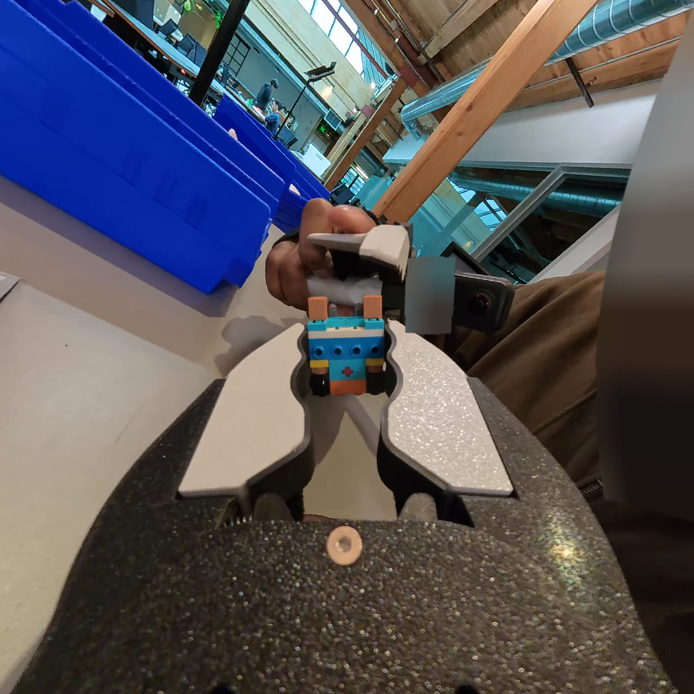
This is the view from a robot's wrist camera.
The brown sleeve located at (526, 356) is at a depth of 35 cm.
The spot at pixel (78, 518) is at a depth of 11 cm.
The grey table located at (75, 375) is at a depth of 15 cm.
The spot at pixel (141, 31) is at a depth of 250 cm.
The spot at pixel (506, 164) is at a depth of 341 cm.
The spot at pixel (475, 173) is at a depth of 465 cm.
